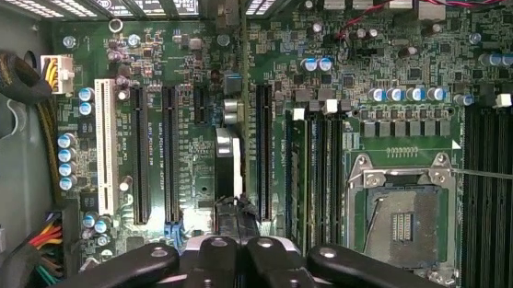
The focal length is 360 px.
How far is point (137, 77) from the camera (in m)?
0.24
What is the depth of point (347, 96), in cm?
24.2
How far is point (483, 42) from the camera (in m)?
0.24
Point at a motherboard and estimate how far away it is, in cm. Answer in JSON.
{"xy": [338, 132], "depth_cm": 24.0}
